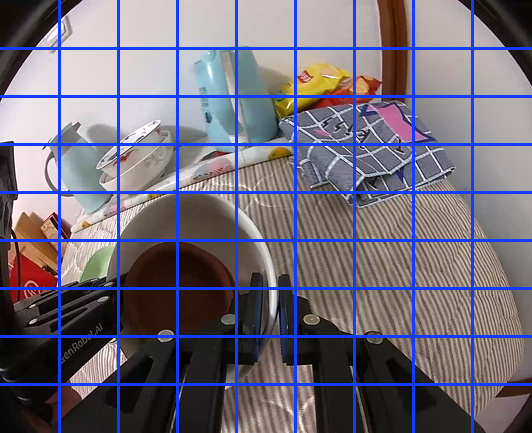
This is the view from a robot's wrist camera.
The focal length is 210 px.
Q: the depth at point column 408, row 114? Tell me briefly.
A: I'd estimate 28 cm.
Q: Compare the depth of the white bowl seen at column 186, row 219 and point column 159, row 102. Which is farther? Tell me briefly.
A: I think point column 159, row 102.
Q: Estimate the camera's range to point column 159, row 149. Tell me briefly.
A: 33 cm from the camera.
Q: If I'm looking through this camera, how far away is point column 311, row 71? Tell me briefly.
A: Estimated at 34 cm.
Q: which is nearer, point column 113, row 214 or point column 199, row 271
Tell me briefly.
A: Point column 199, row 271 is closer.
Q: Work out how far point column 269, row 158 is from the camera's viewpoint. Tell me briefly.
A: The camera is 34 cm from point column 269, row 158.
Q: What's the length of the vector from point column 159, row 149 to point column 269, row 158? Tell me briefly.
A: Close to 21 cm.
